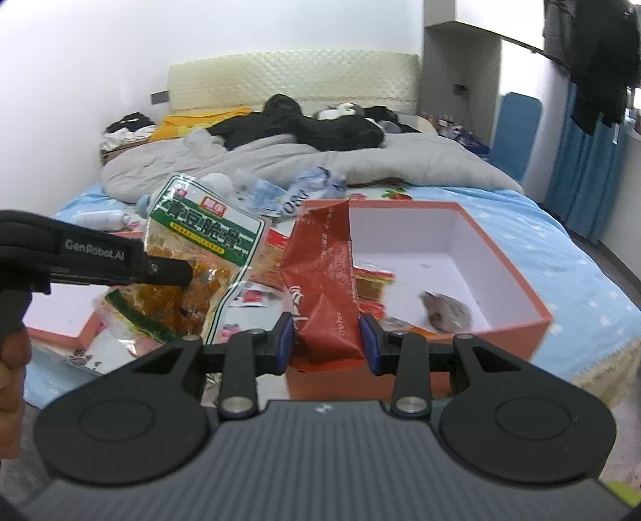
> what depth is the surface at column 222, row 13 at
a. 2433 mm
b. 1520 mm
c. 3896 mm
b.
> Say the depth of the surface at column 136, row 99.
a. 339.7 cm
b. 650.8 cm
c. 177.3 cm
c.
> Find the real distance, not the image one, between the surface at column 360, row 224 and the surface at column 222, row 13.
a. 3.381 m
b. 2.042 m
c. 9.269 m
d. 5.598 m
b.
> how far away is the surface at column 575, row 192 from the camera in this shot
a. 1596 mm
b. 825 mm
a.
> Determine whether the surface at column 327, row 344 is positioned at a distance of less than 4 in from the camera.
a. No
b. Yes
a.
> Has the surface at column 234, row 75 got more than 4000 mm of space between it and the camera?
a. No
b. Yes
a.
